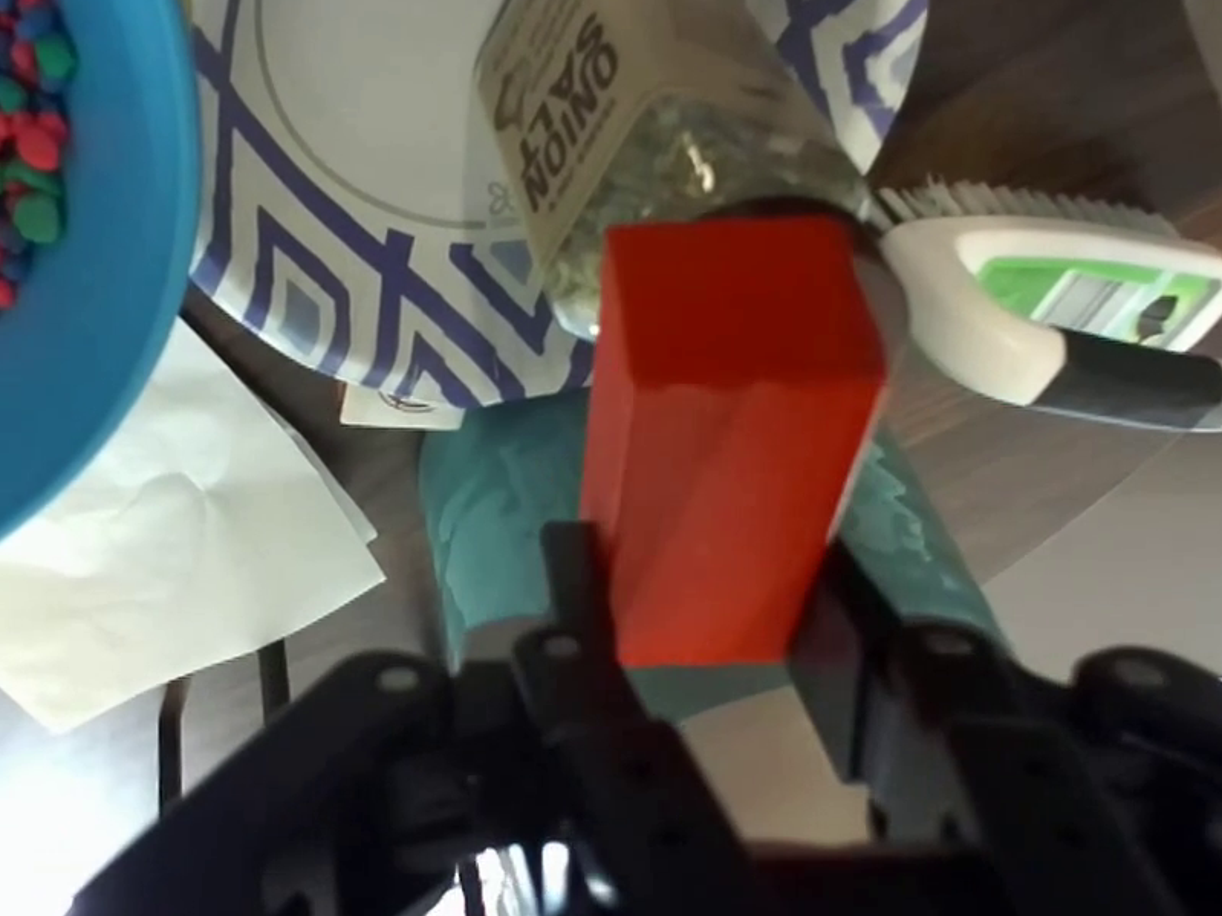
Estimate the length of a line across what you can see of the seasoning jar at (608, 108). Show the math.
True span: about 5.1 cm
Endpoints: (499, 154), (769, 42)
Span in pixels = sqrt((769 - 499)^2 + (154 - 42)^2) = 292 px
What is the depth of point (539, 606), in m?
0.257
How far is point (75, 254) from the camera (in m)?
0.177
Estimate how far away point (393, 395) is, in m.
0.255
